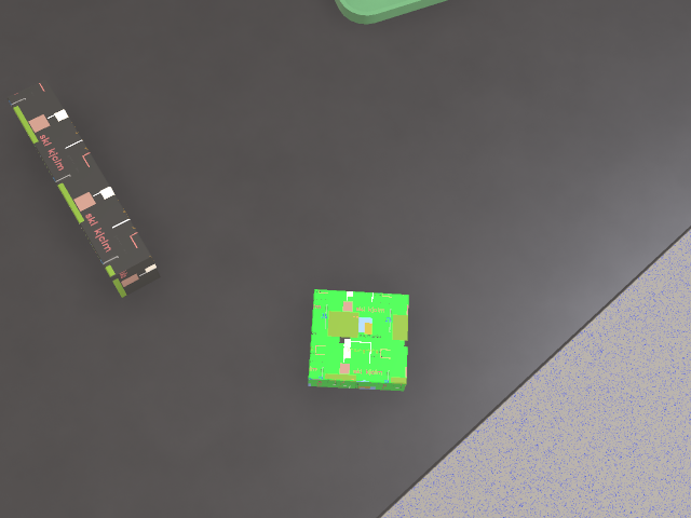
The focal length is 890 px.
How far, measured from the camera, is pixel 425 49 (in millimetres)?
888

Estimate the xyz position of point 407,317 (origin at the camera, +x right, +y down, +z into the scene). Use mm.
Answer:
(53, 50, 755)

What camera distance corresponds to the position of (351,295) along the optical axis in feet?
2.495

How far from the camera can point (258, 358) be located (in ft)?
2.503

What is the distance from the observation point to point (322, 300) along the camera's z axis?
758 millimetres

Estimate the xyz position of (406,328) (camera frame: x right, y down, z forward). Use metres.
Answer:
(0.051, 0.059, 0.751)

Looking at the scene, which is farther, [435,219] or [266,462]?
[435,219]

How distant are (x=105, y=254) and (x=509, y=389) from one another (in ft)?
1.169

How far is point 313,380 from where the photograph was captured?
2.415ft

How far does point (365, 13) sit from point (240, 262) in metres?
0.285

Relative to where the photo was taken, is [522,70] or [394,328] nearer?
[394,328]

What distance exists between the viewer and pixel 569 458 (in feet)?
4.561

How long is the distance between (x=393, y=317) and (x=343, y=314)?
0.042m

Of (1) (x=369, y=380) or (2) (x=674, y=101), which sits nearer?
(1) (x=369, y=380)

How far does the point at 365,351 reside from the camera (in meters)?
0.742

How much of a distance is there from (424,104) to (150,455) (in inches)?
16.18

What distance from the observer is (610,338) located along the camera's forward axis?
4.814 feet
